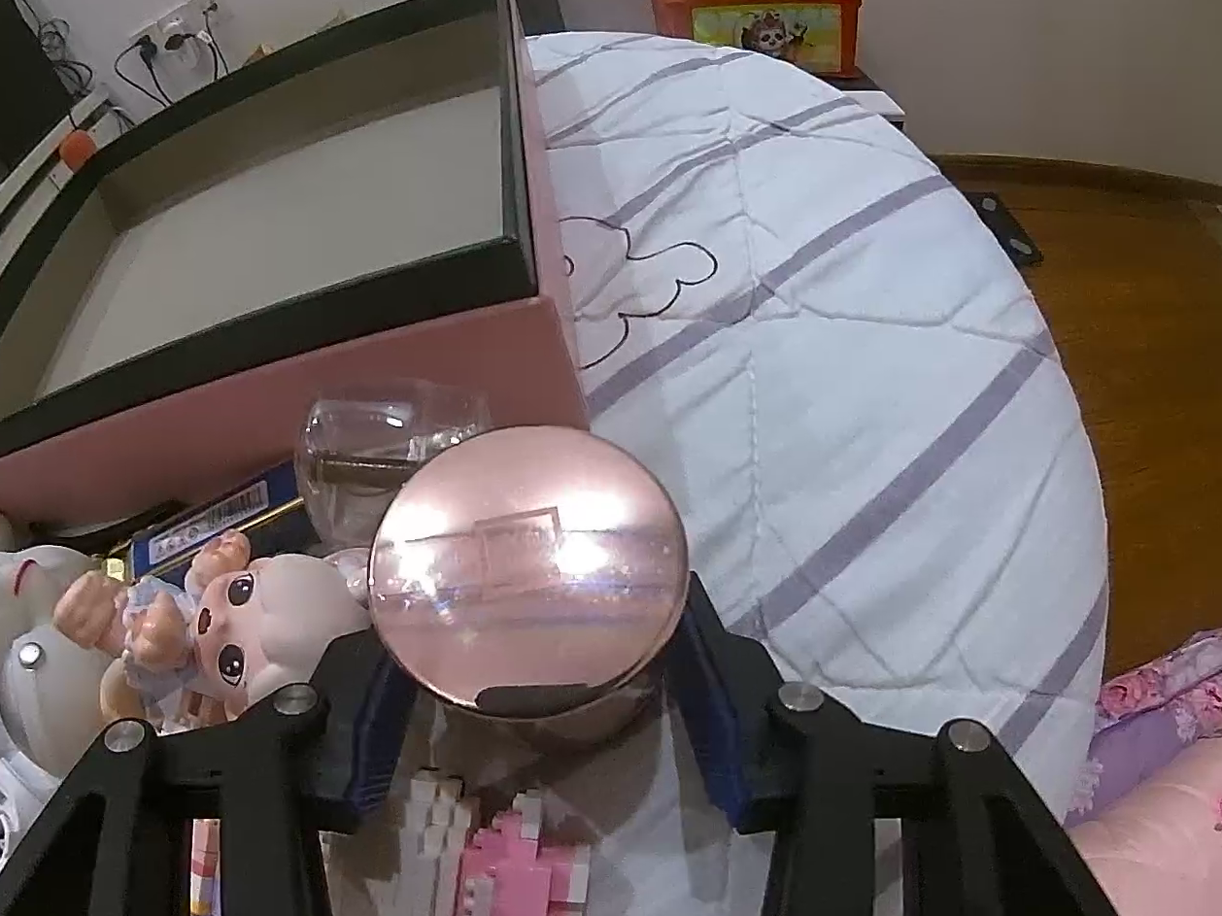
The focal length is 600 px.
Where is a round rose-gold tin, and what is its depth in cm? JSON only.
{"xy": [531, 578], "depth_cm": 8.4}
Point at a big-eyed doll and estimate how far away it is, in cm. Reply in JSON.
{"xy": [235, 627], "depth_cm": 10.1}
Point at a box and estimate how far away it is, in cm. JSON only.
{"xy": [264, 237], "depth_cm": 23.3}
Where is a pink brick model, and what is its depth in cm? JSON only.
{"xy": [497, 889], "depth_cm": 7.8}
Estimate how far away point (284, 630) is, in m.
0.100
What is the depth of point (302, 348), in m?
0.116
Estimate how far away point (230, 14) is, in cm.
82.3
